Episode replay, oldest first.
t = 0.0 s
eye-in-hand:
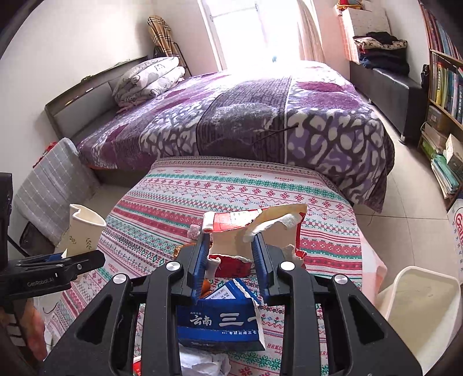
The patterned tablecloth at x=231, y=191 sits 37.1 centimetres from the camera.
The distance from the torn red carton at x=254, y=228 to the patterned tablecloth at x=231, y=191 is 25.0 centimetres.
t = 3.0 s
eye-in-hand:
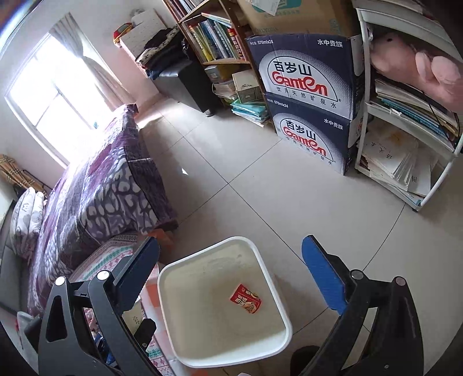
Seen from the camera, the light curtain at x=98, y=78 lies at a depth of 139.5 centimetres.
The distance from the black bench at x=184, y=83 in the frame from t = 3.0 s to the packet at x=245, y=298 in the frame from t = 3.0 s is 108.4 centimetres.
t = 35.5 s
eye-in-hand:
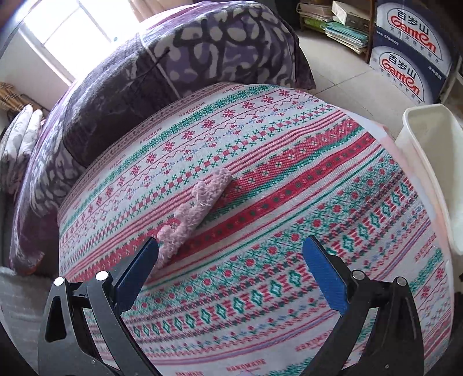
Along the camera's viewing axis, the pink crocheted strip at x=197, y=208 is 16.4 centimetres out.
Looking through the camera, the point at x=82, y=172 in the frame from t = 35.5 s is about 29.8 centimetres away.
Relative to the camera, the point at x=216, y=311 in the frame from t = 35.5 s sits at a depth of 13.8 centimetres.
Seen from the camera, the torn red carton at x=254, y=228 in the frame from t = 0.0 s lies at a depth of 12.3 centimetres.
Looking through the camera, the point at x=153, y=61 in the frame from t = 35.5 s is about 23.4 centimetres away.
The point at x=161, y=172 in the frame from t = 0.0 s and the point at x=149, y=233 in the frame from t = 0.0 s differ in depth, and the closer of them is the point at x=149, y=233 in the frame from t = 0.0 s.
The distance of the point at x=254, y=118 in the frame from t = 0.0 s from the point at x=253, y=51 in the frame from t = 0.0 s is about 222.8 centimetres.
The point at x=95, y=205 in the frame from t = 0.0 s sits 98.9 centimetres from the camera.
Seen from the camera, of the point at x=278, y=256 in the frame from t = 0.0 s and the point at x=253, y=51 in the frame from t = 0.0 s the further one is the point at x=253, y=51 in the frame from t = 0.0 s.
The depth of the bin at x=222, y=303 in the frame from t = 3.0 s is 44.4 centimetres.
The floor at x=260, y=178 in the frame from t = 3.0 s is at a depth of 70.1 centimetres.
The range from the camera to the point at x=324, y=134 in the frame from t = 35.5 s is 17.2 centimetres.
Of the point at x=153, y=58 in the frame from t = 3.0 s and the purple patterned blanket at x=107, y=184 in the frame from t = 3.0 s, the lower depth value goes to the purple patterned blanket at x=107, y=184 in the frame from t = 3.0 s.
